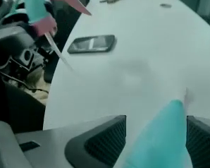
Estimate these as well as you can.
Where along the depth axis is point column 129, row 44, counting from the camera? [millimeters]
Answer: 317
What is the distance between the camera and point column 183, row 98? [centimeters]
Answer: 17.9
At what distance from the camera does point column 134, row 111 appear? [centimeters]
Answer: 21.4
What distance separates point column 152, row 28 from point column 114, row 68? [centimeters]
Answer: 21.1
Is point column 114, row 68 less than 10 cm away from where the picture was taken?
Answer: No
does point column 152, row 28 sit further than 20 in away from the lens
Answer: No
